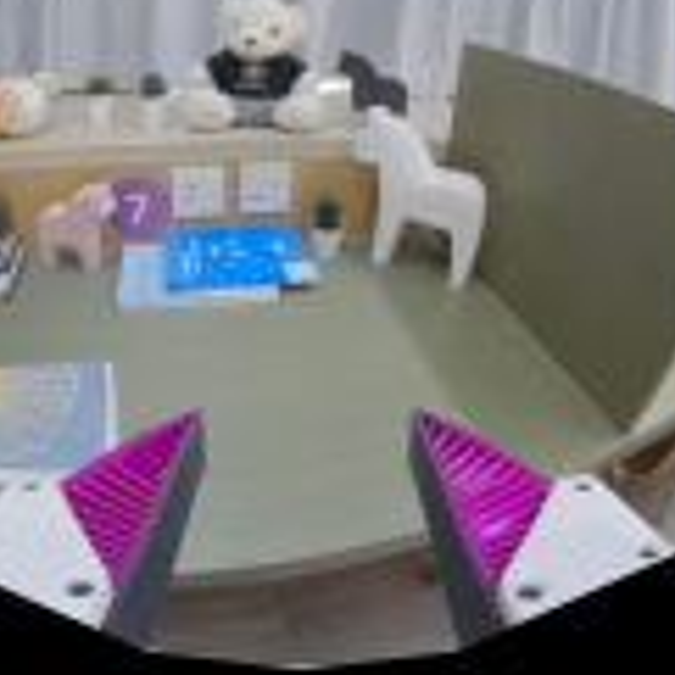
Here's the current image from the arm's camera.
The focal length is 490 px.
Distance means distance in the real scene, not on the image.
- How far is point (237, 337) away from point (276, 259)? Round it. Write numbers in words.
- eighteen centimetres
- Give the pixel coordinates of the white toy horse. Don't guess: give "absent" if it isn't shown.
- (421, 198)
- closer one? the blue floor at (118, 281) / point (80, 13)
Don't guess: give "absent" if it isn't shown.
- absent
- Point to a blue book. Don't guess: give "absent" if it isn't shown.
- (225, 264)
